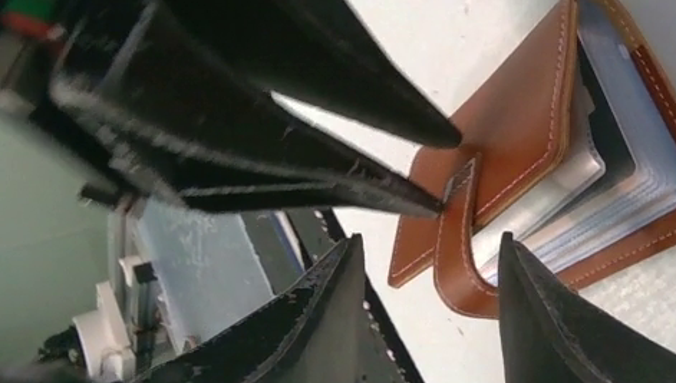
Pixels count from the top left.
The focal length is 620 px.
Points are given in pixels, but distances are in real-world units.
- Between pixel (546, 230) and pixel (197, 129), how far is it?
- Best guess: 10.4 centimeters.
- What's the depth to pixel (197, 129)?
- I'd say 13.2 centimeters.
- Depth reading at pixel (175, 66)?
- That's 12.3 centimeters.
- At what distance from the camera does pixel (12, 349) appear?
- 205.6 centimeters.
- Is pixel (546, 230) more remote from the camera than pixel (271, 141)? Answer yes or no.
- yes
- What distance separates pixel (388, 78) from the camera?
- Its depth is about 17.7 centimeters.
